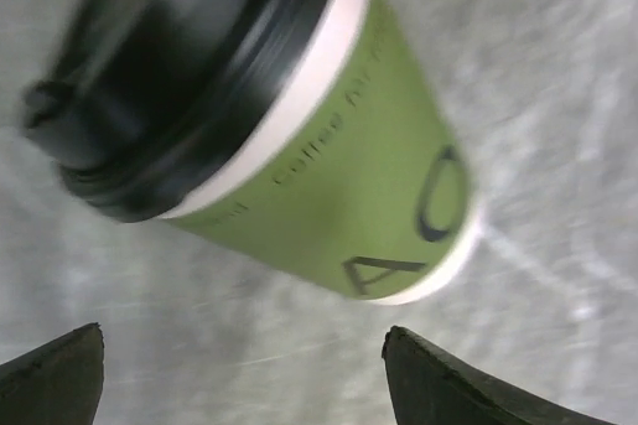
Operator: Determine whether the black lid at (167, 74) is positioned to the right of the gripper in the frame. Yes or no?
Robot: No.
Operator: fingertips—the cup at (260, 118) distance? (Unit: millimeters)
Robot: Around 77 millimeters, I'd say.
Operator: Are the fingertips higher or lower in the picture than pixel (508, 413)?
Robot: In the picture, the fingertips appear higher than pixel (508, 413).
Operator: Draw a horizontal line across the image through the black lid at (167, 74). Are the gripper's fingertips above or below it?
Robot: The gripper's fingertips appear below the black lid at (167, 74) in the image.
